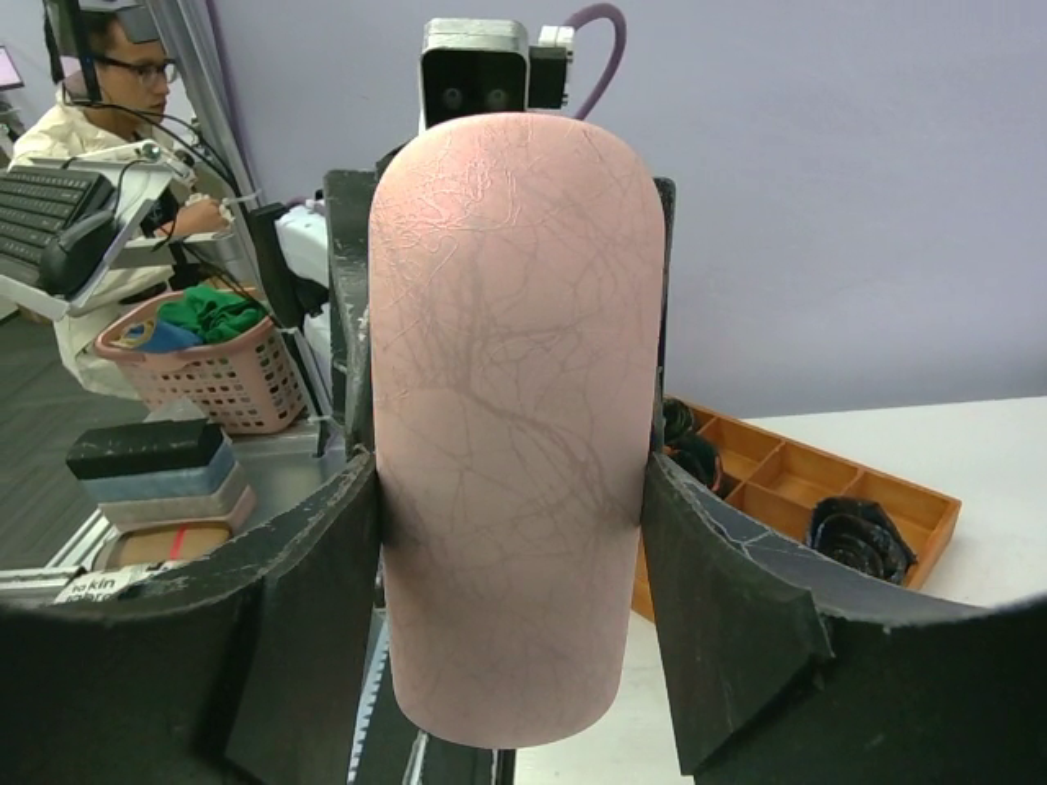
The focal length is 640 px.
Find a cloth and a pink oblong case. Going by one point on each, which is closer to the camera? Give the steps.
Cloth: pixel (220, 318), depth ≈ 89.7 cm
Pink oblong case: pixel (517, 224), depth ≈ 11.6 cm
Compare the depths: 11.6 < 89.7
Answer: pink oblong case
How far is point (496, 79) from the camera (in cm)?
24.6
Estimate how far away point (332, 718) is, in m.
0.10
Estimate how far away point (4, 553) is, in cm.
200.2
